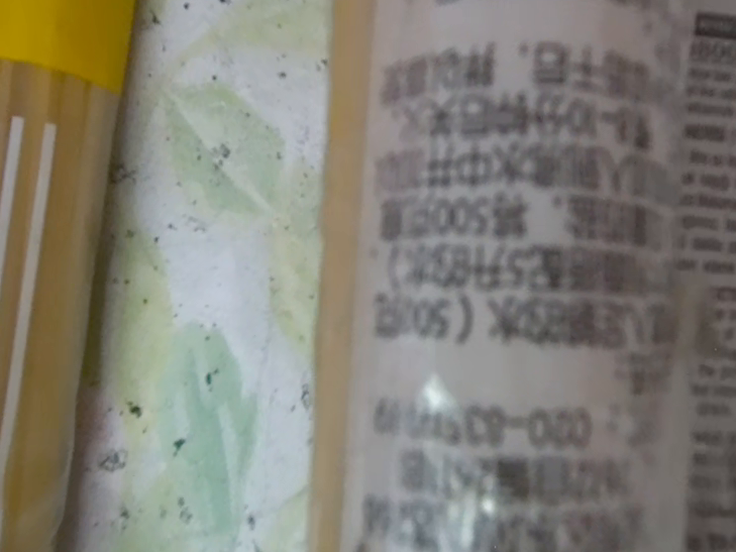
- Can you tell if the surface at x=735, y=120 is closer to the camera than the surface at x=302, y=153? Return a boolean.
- true
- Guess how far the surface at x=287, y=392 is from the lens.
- 15.1 centimetres
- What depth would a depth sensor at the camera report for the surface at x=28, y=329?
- 15.0 centimetres
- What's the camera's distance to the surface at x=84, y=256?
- 15.9 centimetres
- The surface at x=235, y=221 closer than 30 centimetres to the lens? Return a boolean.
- true
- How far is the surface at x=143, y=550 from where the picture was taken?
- 16.2 centimetres
